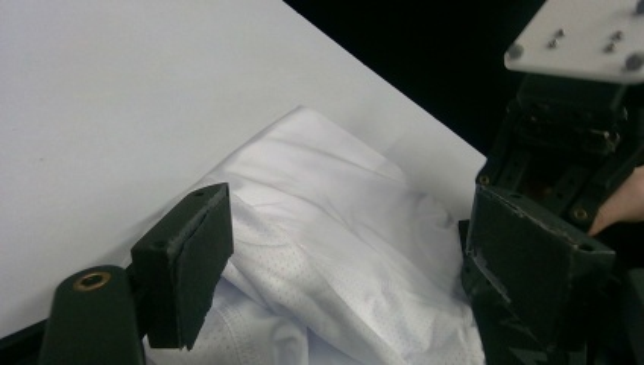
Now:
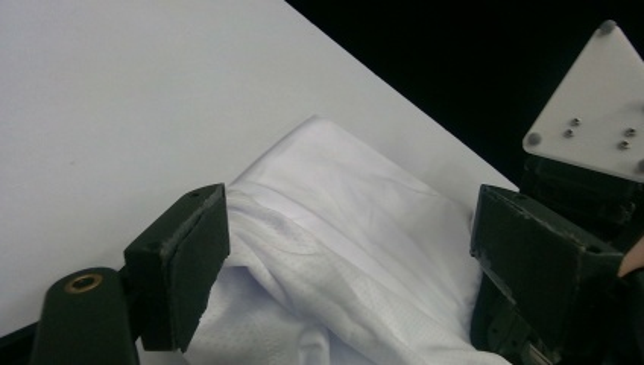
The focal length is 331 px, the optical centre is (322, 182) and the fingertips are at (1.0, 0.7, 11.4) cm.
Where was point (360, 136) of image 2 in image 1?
[341, 123]
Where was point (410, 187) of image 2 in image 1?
[388, 171]
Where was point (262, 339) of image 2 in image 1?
[231, 336]
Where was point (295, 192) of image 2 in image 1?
[272, 181]
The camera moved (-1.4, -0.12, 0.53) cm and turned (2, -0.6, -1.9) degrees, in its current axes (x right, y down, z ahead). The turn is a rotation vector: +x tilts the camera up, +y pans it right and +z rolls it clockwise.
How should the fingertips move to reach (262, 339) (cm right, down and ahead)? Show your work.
Match in image 1: (231, 336)
Lens distortion: small
Without the rotation = (231, 336) rotated by (-2, 0.6, 1.9) degrees = (228, 347)
Shift in x = 228 - 262 = -34 px
Pixels from centre = 228 - 322 = -94 px
Depth = (focal length * move right - pixels from centre * move ahead) / shift = (331 * (-1.4) - (-94) * 0.53) / (-34) = (-463.4 - (-49.82)) / (-34) = -413.58 / (-34) = 12.2 cm
Right of the camera = (x - centre x) * depth / focal length = (262 - 322) * 12.2 / 331 = -2.2 cm
Down from the camera = (y - centre y) * depth / focal length = (339 - 182) * 12.2 / 331 = 5.8 cm
From the fingertips = (right, down, depth) - fingertips = (-2.2, 5.8, 12.2) - (1.0, 0.7, 11.4) = (-3.2, 5.1, 0.8) cm
Between the fingers? no
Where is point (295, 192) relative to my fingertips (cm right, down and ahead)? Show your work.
Match in image 1: (272, 181)
Lens distortion: small
Without the rotation = (272, 181) rotated by (-2, 0.6, 1.9) degrees = (275, 191)
Shift in x = 275 - 295 = -20 px
Pixels from centre = 275 - 322 = -47 px
Depth = (focal length * move right - pixels from centre * move ahead) / shift = (331 * (-1.4) - (-47) * 0.53) / (-20) = (-463.4 - (-24.91)) / (-20) = -438.49 / (-20) = 21.9 cm
Right of the camera = (x - centre x) * depth / focal length = (295 - 322) * 21.9 / 331 = -1.8 cm
Down from the camera = (y - centre y) * depth / focal length = (192 - 182) * 21.9 / 331 = 0.7 cm
From the fingertips = (right, down, depth) - fingertips = (-1.8, 0.7, 21.9) - (1.0, 0.7, 11.4) = (-2.8, 0.0, 10.5) cm
Between the fingers? no
